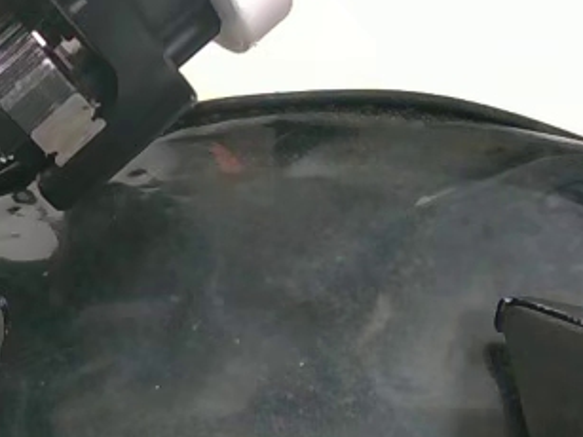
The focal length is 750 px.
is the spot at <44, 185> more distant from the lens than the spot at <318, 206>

No

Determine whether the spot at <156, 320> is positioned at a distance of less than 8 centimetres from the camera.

No

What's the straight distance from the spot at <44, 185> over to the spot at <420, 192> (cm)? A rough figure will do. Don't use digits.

Six centimetres

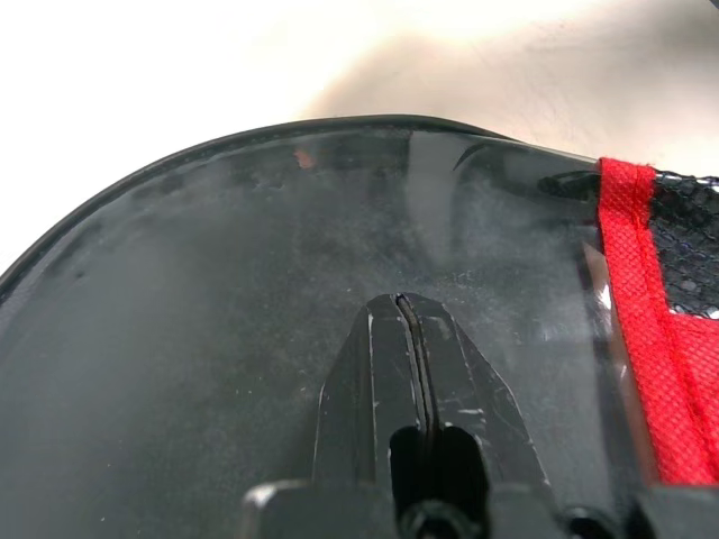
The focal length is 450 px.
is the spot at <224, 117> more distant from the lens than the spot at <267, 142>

Yes

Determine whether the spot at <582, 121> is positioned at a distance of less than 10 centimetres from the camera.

No

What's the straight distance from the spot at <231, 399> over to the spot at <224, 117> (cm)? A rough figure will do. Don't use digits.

Eleven centimetres

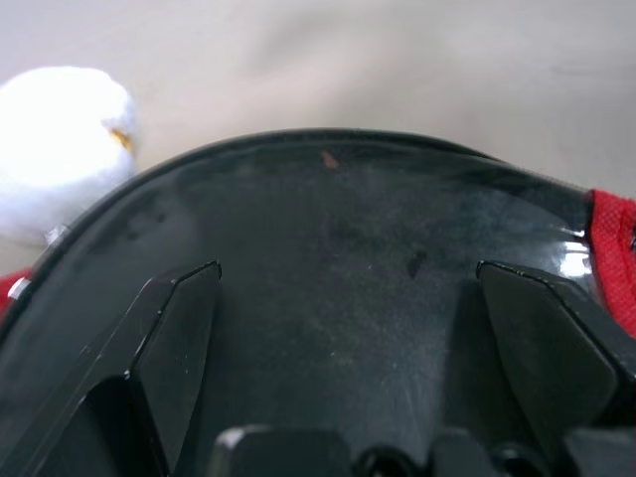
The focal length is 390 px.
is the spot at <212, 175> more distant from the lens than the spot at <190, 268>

Yes

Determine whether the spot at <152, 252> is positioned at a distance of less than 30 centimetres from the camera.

Yes

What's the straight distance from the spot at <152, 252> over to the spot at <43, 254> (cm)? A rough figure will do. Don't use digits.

Three centimetres

